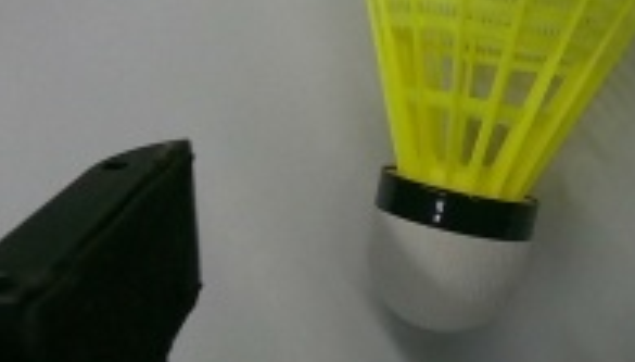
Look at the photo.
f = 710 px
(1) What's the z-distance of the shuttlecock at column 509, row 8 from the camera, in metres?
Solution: 0.098 metres, roughly.
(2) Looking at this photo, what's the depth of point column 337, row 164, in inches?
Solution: Estimated at 5.6 inches.
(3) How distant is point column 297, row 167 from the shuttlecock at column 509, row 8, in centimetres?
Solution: The distance is about 5.9 centimetres.
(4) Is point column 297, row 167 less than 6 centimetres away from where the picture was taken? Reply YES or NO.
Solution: NO
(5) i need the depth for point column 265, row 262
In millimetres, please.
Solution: 141 millimetres from the camera.
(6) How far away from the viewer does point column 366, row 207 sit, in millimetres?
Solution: It's about 138 millimetres away.
